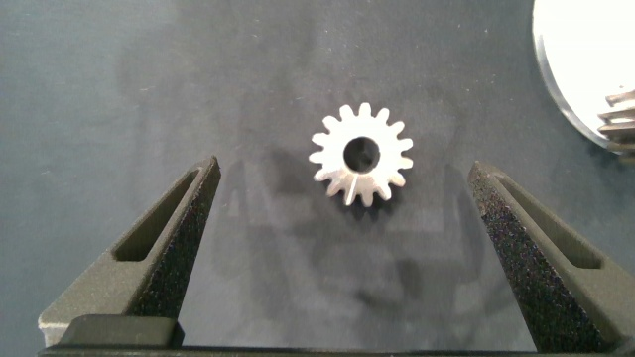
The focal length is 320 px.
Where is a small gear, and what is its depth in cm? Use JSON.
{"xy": [360, 158], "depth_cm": 15.6}
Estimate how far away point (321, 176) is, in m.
0.134
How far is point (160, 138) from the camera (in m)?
0.159
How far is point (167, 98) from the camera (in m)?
0.158
